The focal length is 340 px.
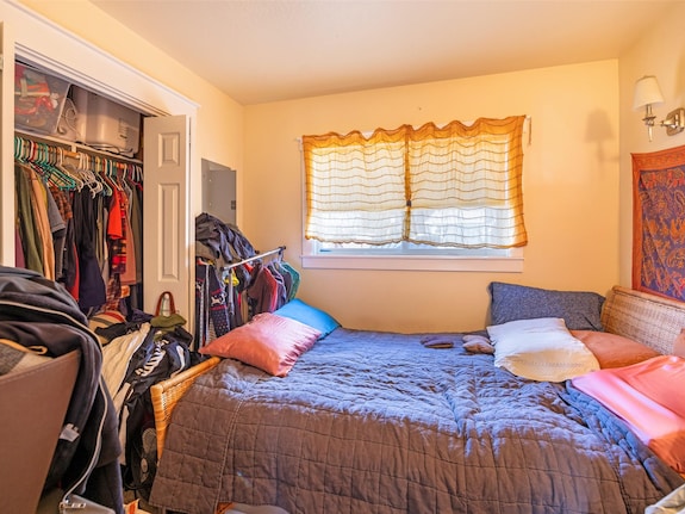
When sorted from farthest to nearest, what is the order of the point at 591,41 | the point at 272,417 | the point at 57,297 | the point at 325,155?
1. the point at 325,155
2. the point at 591,41
3. the point at 272,417
4. the point at 57,297

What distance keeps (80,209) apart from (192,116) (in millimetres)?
843

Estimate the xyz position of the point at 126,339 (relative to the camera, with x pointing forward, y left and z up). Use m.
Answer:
(1.63, 1.01, -0.39)

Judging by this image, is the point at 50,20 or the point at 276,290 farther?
the point at 276,290

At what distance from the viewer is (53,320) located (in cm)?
75

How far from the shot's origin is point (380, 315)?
2.70 m

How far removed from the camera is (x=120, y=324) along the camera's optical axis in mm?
1774

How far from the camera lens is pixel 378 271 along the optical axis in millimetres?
2684

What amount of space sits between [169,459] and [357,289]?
1684mm

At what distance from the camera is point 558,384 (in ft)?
4.96

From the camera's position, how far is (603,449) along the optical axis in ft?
3.50

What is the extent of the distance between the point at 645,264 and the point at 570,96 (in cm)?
121

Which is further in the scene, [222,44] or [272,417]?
[222,44]

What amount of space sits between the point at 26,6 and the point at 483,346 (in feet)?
8.78

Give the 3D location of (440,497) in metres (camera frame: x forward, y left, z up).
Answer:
(1.07, -0.31, -0.77)

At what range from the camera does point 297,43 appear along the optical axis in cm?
206

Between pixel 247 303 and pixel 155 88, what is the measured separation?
57.4 inches

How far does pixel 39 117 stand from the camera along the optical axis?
168 cm

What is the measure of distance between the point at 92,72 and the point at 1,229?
891 mm

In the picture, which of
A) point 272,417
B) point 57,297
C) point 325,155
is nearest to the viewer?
point 57,297

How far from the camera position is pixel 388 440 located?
3.94 ft

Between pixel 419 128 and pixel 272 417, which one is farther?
pixel 419 128

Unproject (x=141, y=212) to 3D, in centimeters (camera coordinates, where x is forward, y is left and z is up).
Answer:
(216, 126, 28)
